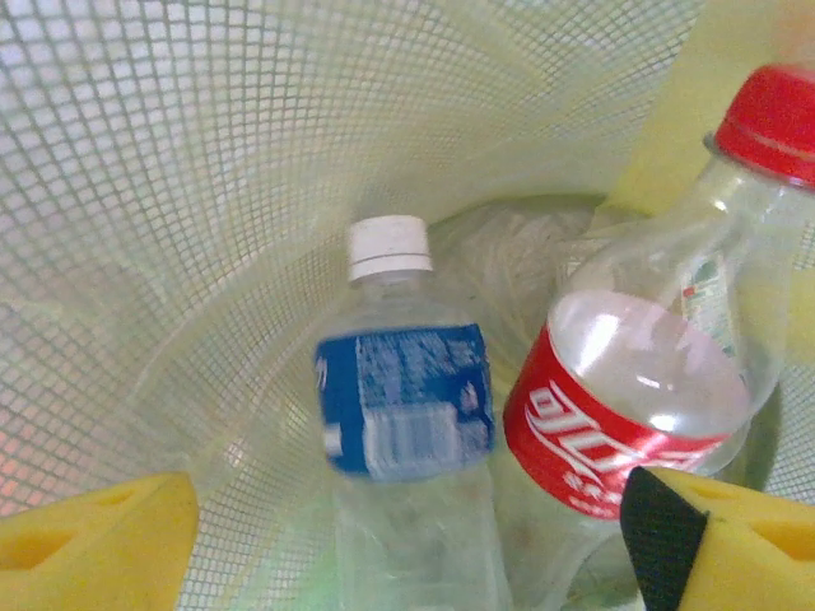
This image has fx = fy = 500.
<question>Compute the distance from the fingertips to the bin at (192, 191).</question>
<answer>Roughly 7.7 cm.</answer>
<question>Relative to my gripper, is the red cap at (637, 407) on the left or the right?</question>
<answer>Right.</answer>
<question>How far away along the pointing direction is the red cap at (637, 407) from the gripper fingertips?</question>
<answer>Roughly 4.0 cm.</answer>
